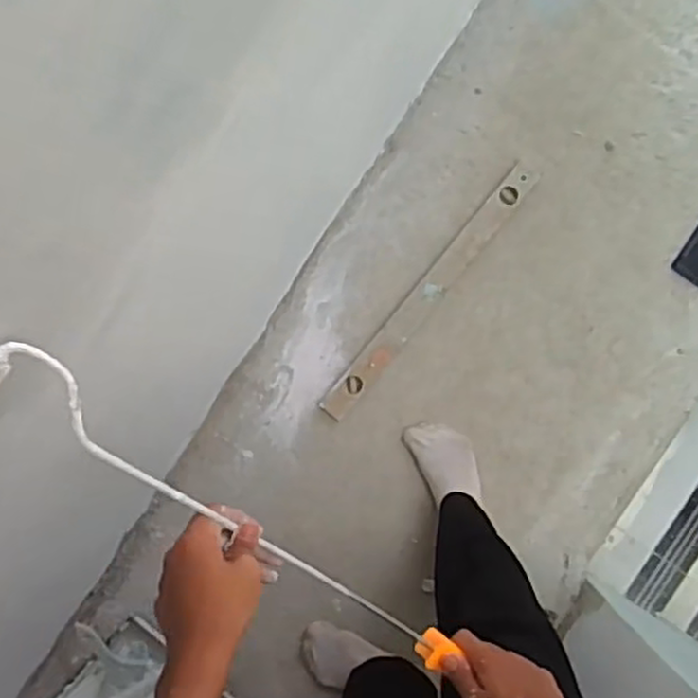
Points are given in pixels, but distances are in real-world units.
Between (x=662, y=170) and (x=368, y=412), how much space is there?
749 millimetres

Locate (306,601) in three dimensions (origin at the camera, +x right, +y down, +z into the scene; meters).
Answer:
(-0.080, 0.490, 1.420)

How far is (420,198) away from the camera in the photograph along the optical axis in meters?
1.439

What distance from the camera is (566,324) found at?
1447mm

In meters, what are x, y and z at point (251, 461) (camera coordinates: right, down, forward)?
(-0.185, 0.220, 1.444)

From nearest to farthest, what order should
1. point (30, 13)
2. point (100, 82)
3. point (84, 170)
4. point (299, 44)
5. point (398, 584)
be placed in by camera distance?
point (30, 13) → point (100, 82) → point (84, 170) → point (299, 44) → point (398, 584)

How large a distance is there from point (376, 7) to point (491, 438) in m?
0.839

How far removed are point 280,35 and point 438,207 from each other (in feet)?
2.703

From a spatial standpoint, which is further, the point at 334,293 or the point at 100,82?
the point at 334,293

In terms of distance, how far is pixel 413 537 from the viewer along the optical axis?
140.6cm

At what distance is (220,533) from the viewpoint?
595mm

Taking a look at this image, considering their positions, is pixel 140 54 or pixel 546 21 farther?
pixel 546 21

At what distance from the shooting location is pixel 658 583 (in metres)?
1.591

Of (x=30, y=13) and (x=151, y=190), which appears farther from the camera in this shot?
(x=151, y=190)

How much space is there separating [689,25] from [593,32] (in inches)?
8.02

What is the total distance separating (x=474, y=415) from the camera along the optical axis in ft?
4.754

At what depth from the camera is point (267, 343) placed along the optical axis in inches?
56.66

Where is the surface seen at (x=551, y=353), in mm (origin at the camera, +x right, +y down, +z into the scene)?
(399, 9, 1414)

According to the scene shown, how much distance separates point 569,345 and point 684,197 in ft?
1.220

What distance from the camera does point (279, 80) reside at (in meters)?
0.706

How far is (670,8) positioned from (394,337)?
2.869 feet

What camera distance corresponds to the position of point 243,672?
55.25 inches

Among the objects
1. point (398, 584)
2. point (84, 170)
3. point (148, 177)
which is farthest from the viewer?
point (398, 584)
